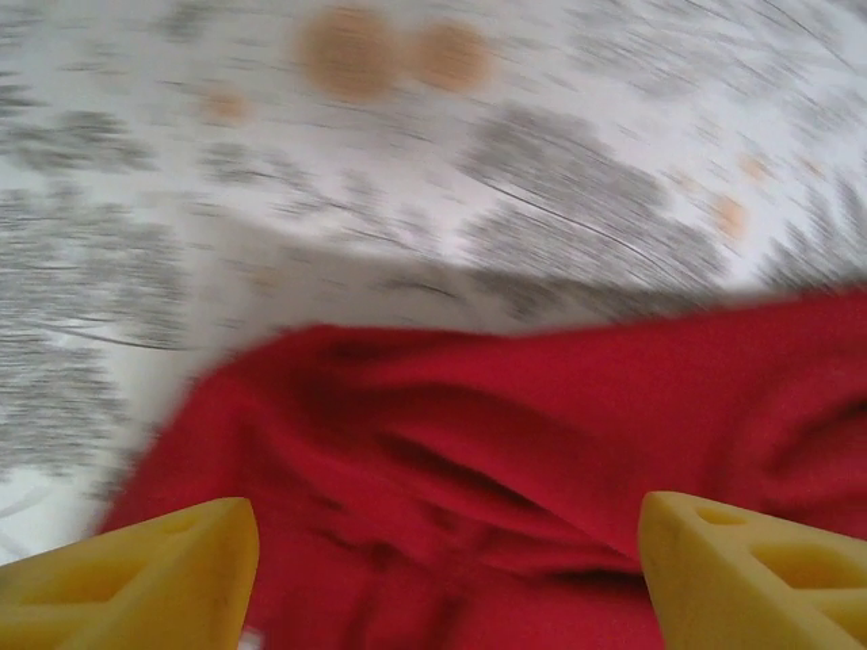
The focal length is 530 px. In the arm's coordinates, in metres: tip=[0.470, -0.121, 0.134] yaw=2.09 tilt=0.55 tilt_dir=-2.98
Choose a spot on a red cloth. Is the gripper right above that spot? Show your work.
Red cloth: at (447, 484)
Spot straight below the gripper: (387, 435)
Error right in the image ≈ 0.023 m
Error up in the image ≈ -0.019 m
Image right, in the arm's axes = (cos(yaw), sin(yaw)) = (cos(2.09), sin(2.09)) = (-0.496, 0.868)
Image up, in the arm's axes = (-sin(yaw), cos(yaw)) = (-0.868, -0.496)
Move = error right × image right + error up × image up = 0.023 × (-0.496, 0.868) + (-0.019) × (-0.868, -0.496) = (0.005, 0.029) m
Goal = tip + move = (0.470, -0.121) + (0.005, 0.029) = (0.475, -0.092) m
Distance to move = √(0.005² + 0.029²) = 0.029 m
Lined up (within 0.02 m)? 0.029 ≥ 0.02, so no
